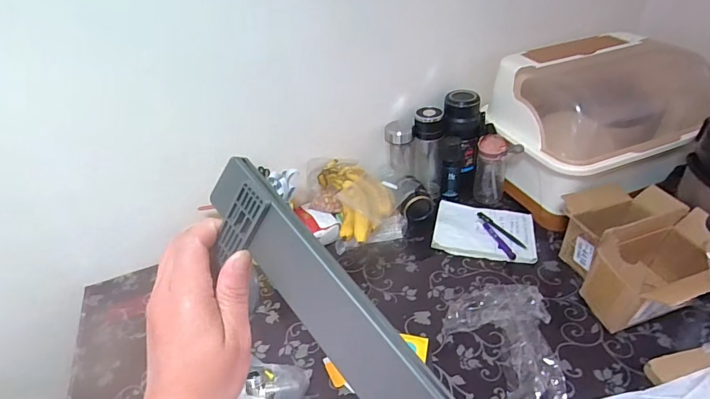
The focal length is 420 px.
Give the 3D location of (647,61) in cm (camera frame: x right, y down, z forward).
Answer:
(61.2, -28.8, 87.3)

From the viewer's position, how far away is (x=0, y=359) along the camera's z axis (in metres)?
0.996

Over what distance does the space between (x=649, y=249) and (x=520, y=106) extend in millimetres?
363

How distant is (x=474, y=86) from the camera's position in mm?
953

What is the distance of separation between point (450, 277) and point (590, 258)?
0.255 meters

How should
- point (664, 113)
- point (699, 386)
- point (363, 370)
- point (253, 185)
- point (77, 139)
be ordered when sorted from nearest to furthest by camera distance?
point (363, 370)
point (253, 185)
point (699, 386)
point (664, 113)
point (77, 139)

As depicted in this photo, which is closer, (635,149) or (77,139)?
(635,149)

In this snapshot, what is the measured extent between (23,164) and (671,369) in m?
1.327

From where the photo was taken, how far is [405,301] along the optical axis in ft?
2.612

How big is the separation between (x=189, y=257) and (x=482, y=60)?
0.858m

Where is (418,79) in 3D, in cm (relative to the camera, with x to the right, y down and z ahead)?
(14.0, -26.8, 92.7)

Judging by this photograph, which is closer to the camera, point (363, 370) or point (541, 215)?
point (363, 370)

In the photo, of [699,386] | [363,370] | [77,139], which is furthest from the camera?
[77,139]

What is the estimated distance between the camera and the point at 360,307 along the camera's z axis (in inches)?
8.74

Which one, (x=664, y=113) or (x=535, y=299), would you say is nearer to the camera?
(x=535, y=299)

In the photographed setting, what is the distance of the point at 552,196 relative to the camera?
2.815ft

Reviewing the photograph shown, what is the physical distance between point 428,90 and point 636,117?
419 mm

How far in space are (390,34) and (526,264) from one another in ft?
1.869

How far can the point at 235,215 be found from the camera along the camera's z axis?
26.7 cm

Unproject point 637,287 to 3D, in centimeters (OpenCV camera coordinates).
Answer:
(42.5, 13.3, 62.7)

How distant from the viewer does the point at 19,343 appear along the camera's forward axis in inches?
40.08

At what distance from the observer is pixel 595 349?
0.683 m

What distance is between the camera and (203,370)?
0.237 metres
